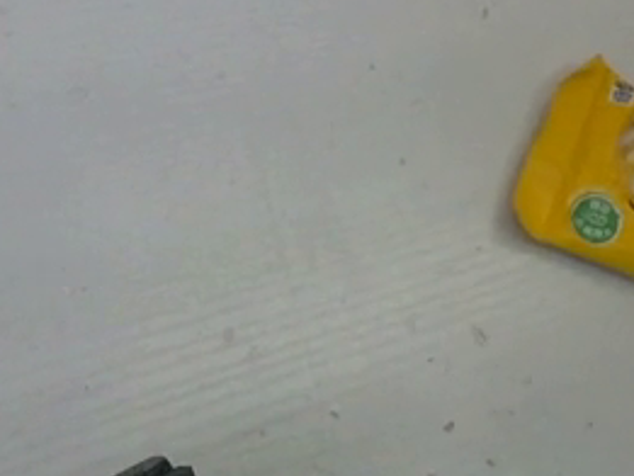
**Question:** Can you tell how far the spot at (x=343, y=195) is from the camera? [centimetres] No need to be exact. Digits only.
**Answer:** 28

**Question:** How far back from the lens is the spot at (x=299, y=132)? [centimetres] No need to be exact. Digits only.
**Answer:** 29

**Question:** So which is further, the spot at (x=375, y=431) or the spot at (x=596, y=54)?
**Answer:** spot at (x=596, y=54)

**Question:** What's the camera depth reading for the spot at (x=329, y=125)? [centimetres] No need to be exact. Digits only.
**Answer:** 29

